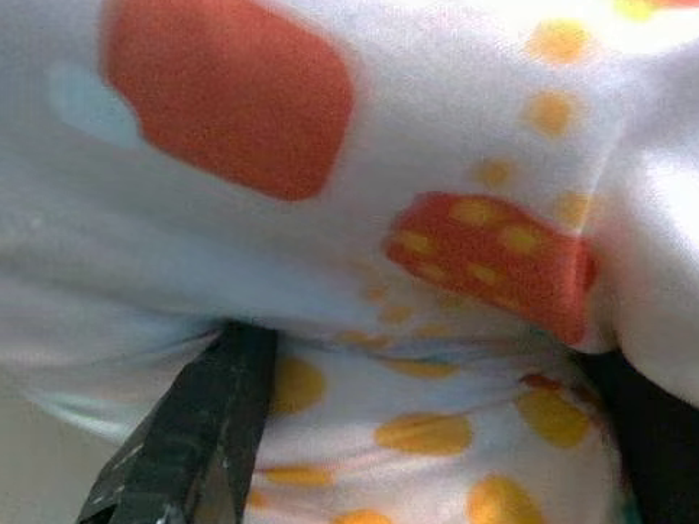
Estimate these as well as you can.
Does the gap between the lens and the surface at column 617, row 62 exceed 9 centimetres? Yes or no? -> no
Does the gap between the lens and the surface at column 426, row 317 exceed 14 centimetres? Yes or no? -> no
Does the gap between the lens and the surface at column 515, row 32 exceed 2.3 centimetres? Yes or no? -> yes
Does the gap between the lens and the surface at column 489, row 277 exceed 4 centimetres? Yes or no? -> yes
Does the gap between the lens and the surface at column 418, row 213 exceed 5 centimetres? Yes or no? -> yes
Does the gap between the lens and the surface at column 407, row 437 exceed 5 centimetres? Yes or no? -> yes
